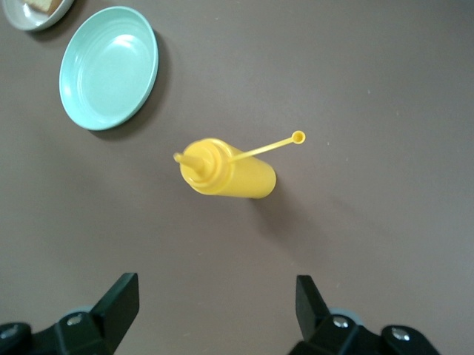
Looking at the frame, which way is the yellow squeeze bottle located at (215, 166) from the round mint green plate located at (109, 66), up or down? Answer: down
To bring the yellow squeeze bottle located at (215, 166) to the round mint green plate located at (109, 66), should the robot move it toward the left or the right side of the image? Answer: left
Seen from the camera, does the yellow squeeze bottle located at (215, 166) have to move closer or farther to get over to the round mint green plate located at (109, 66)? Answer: farther
